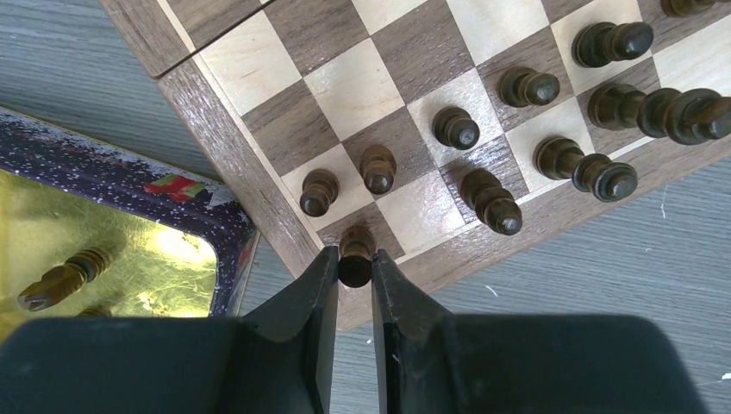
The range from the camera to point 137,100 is 176 mm.
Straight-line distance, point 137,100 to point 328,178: 103 mm.
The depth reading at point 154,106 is 177 mm.
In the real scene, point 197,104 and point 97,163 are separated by 52 mm, point to point.
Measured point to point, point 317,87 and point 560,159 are 98 mm apart.
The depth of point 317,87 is 149 mm.
